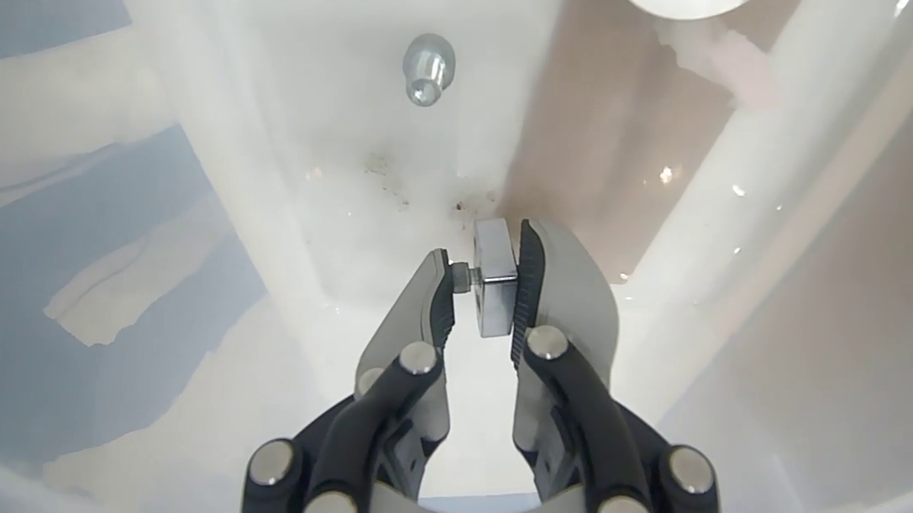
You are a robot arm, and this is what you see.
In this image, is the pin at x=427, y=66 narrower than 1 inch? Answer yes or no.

Yes

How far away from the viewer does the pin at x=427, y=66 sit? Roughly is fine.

I'd estimate 0.10 metres.

